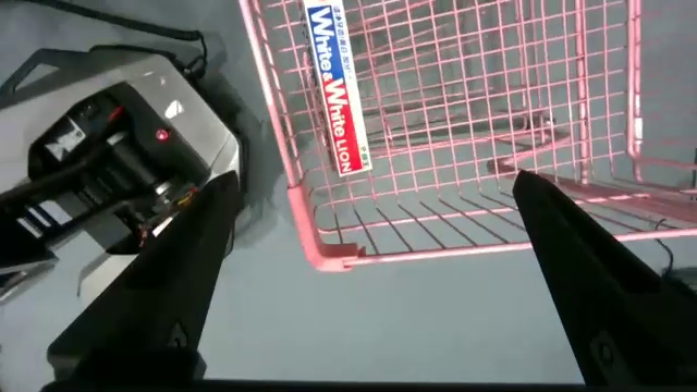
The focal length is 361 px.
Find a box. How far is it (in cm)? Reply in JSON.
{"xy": [332, 88], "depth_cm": 33.9}
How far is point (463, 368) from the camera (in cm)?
117.2
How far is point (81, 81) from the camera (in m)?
0.719
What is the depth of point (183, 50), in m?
0.877
